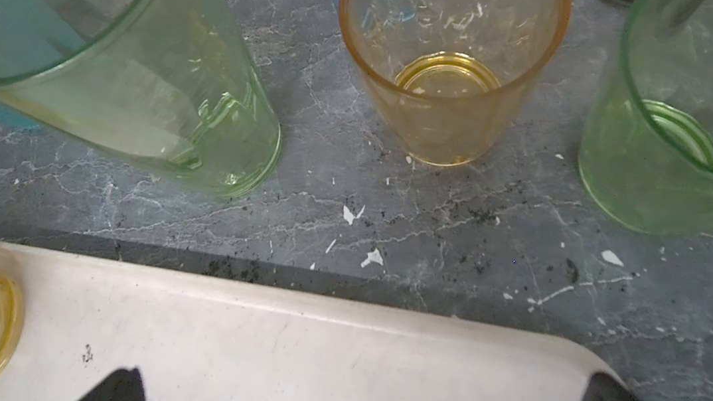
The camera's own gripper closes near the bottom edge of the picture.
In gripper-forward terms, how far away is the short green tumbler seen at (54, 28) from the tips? Around 10.3 cm forward.
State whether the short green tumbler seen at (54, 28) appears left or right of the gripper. Hmm, left.
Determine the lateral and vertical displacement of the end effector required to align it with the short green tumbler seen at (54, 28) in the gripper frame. It's 11.8 cm left and 4.7 cm up in the gripper's frame.
